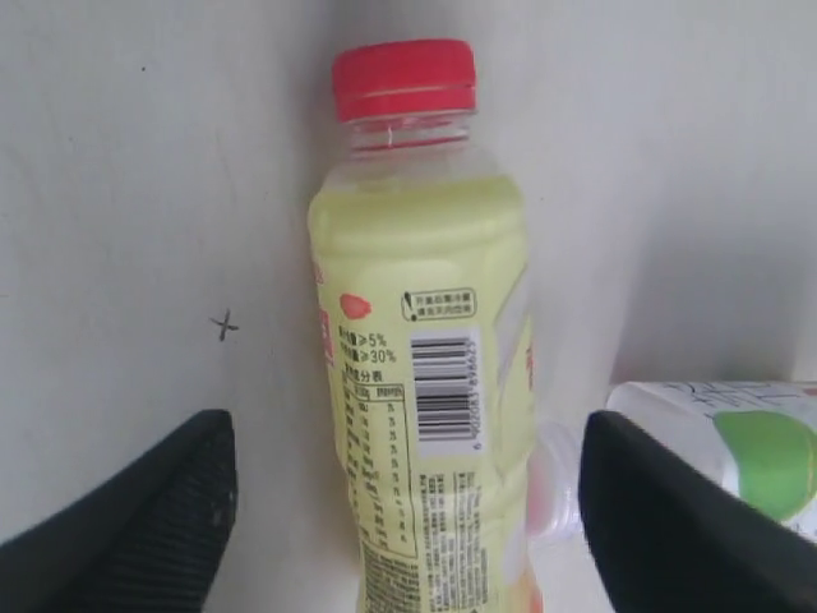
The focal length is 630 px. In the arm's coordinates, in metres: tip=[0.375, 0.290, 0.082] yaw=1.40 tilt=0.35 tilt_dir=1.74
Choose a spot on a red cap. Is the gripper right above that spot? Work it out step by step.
Red cap: at (405, 82)
Where the gripper would land: (335, 349)
Error right in the picture ≈ 0.017 m
Error up in the picture ≈ 0.072 m
Picture right, in the arm's axes = (cos(yaw), sin(yaw)) = (cos(1.40), sin(1.40)) = (0.170, 0.985)
Picture up, in the arm's axes = (-sin(yaw), cos(yaw)) = (-0.985, 0.170)
Move = error right * picture right + error up * picture up = 0.017 * (0.170, 0.985) + 0.072 * (-0.985, 0.170) = (-0.068, 0.029) m
New position = tip + move = (0.375, 0.290) + (-0.068, 0.029) = (0.307, 0.319) m
Length of the move = sqrt((-0.068)^2 + 0.029^2) = 0.074 m
Lined up (within 0.02 m)? 0.074 >= 0.02, so no
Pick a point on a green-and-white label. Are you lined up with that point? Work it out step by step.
Green-and-white label: at (753, 439)
Where the gripper would land: (335, 349)
Error right in the picture ≈ 0.149 m
Error up in the picture ≈ -0.043 m
Picture right, in the arm's axes = (cos(yaw), sin(yaw)) = (cos(1.40), sin(1.40)) = (0.170, 0.985)
Picture up, in the arm's axes = (-sin(yaw), cos(yaw)) = (-0.985, 0.170)
Move = error right * picture right + error up * picture up = 0.149 * (0.170, 0.985) + (-0.043) * (-0.985, 0.170) = (0.068, 0.139) m
New position = tip + move = (0.375, 0.290) + (0.068, 0.139) = (0.443, 0.429) m
Length of the move = sqrt(0.068^2 + 0.139^2) = 0.155 m
Lined up (within 0.02 m)? 0.155 >= 0.02, so no
